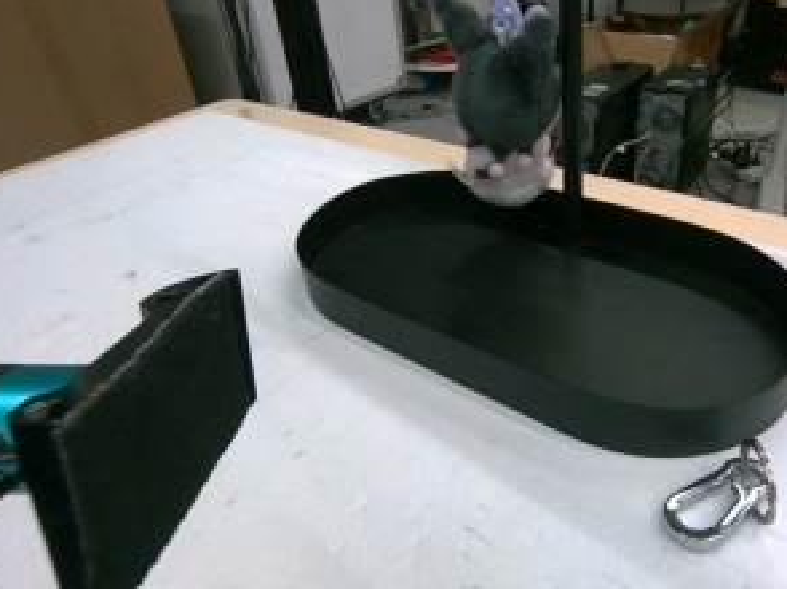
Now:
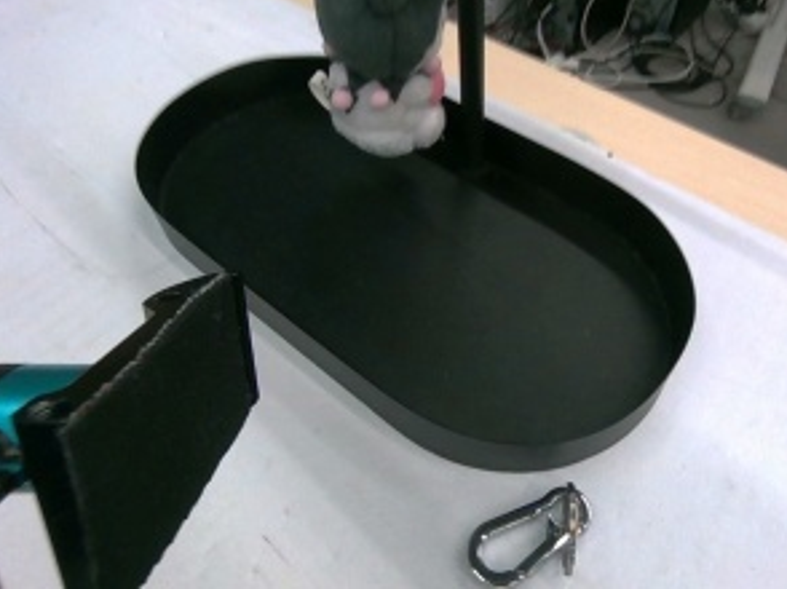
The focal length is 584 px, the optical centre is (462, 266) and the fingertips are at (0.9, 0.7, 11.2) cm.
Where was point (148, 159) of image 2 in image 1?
[306, 247]
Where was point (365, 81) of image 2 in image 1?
[508, 153]
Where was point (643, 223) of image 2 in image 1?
[742, 259]
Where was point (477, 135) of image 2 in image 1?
[577, 210]
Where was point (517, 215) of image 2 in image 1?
[622, 270]
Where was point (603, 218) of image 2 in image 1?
[698, 265]
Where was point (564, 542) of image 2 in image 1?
[754, 498]
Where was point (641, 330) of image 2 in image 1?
[760, 340]
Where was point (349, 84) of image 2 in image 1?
[496, 158]
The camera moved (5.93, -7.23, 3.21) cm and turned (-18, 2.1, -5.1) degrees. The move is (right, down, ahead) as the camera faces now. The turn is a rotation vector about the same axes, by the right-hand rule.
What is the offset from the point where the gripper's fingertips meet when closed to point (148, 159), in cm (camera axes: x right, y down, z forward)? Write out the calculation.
In image 1: (306, 247)
Lens distortion: small
Without the rotation = (306, 247) rotated by (18, -2.1, 5.1) degrees = (282, 37)
Parallax in x = 282 - 148 = 134 px
Pixels from centre = 282 - 462 = -180 px
Depth = (focal length * move right - pixels from centre * move ahead) / parallax = (584 * 5.93 - (-180) * 3.21) / 134 = (3463.12 - (-577.8)) / 134 = 4040.92 / 134 = 30.2 cm
Right of the camera = (x - centre x) * depth / focal length = (148 - 462) * 30.2 / 584 = -16.2 cm
Down from the camera = (y - centre y) * depth / focal length = (159 - 266) * 30.2 / 584 = -5.5 cm
Offset = (right, down, depth) - fingertips = (-16.2, -5.5, 30.2) - (0.9, 0.7, 11.2) = (-17.1, -6.2, 19.0) cm
Between the fingers? no
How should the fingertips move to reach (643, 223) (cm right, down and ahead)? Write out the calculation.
In image 1: (742, 259)
Lens distortion: small
Without the rotation = (742, 259) rotated by (18, -2.1, 5.1) degrees = (736, 96)
Parallax in y = 96 - 223 = -127 px
Pixels from centre = 96 - 266 = -170 px
Depth = (focal length * move down - pixels from centre * move ahead) / parallax = (584 * (-7.23) - (-170) * 3.21) / (-127) = (-4222.32 - (-545.7)) / (-127) = -3676.62 / (-127) = 28.9 cm
Right of the camera = (x - centre x) * depth / focal length = (643 - 462) * 28.9 / 584 = 9.0 cm
Down from the camera = (y - centre y) * depth / focal length = (223 - 266) * 28.9 / 584 = -2.1 cm
Offset = (right, down, depth) - fingertips = (9.0, -2.1, 28.9) - (0.9, 0.7, 11.2) = (8.1, -2.8, 17.7) cm
Between the fingers? no
